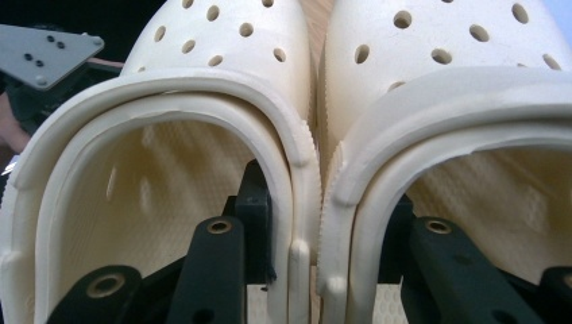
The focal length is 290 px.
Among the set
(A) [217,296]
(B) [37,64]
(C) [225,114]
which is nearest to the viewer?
(A) [217,296]

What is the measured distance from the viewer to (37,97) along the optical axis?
23.6cm

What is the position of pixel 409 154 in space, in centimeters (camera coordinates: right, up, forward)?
(2.7, 0.2, 6.3)

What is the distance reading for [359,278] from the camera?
0.07 m

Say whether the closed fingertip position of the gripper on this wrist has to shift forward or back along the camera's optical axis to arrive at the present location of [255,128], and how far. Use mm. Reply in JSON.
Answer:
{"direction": "back", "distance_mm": 38}

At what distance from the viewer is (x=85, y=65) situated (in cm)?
26.0

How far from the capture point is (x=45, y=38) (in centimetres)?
22.7

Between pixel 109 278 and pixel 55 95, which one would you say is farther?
pixel 55 95

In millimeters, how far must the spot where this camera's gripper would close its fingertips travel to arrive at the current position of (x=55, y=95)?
249

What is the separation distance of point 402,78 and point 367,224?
4.1cm

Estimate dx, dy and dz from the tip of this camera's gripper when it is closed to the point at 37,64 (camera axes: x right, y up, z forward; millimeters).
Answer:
(-199, 81, 111)

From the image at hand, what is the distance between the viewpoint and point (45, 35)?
0.23 meters

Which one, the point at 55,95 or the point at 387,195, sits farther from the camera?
the point at 55,95

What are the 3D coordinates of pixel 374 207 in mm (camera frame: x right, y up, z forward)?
(20, -10, 66)

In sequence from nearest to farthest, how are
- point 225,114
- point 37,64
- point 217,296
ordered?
point 217,296, point 225,114, point 37,64

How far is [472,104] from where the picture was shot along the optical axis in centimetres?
5.9

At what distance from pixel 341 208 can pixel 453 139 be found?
0.03m

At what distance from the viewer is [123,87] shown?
73 millimetres

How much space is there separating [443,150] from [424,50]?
3.6cm

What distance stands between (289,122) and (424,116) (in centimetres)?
3.1

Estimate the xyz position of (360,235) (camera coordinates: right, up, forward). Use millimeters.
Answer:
(17, -17, 68)

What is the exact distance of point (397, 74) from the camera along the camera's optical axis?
0.266 feet

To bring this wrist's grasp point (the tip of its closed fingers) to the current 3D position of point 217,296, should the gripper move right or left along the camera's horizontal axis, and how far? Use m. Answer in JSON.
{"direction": "left", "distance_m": 0.020}

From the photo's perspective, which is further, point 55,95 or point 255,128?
point 55,95

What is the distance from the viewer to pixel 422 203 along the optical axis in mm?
153

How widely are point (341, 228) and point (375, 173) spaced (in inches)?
0.59

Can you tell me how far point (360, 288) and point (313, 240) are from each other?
16mm
